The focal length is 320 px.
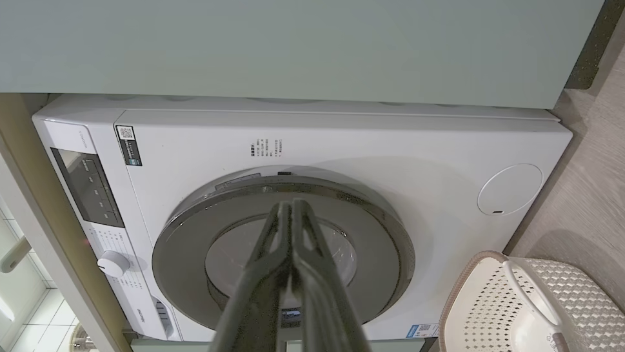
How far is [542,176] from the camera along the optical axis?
55.6 centimetres

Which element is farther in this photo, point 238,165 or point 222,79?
point 238,165

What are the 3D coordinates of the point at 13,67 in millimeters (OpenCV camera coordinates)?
(-391, -141, 367)

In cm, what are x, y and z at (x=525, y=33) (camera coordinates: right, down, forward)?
(27.6, -18.4, 41.0)

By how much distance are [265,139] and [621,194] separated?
514mm

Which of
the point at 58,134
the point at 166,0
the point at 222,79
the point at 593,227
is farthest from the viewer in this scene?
the point at 593,227

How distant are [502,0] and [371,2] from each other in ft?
0.534

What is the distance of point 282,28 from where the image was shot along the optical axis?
37.3 cm

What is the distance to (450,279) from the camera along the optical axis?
70.3 cm

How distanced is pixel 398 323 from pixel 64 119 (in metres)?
0.807

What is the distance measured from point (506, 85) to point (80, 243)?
2.555 feet

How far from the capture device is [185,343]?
799 mm

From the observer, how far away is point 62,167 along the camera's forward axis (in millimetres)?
485

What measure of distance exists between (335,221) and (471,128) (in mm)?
252

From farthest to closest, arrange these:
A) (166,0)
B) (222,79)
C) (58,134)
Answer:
(58,134), (222,79), (166,0)

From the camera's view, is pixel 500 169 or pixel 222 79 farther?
pixel 500 169

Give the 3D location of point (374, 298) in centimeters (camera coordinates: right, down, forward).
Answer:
(12.4, 24.6, 65.9)

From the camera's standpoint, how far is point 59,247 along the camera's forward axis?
21.04 inches

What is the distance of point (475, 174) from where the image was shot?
0.533 m

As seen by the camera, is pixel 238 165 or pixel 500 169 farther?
pixel 500 169

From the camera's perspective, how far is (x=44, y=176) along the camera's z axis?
48.4 centimetres

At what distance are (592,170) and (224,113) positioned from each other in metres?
0.571

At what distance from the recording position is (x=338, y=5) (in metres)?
0.365
